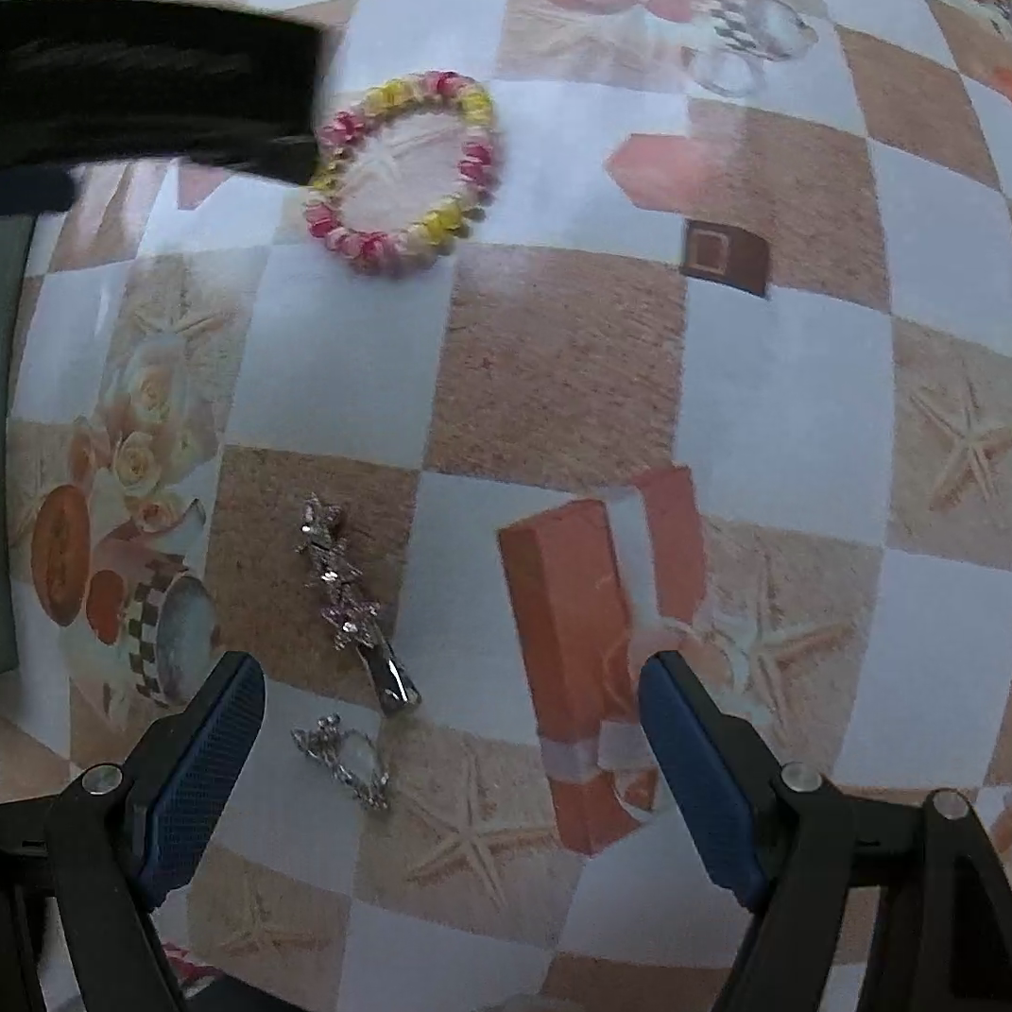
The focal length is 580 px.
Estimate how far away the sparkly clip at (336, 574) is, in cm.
15.9
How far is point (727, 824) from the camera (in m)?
0.069
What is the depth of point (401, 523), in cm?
15.6
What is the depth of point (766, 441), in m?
0.134
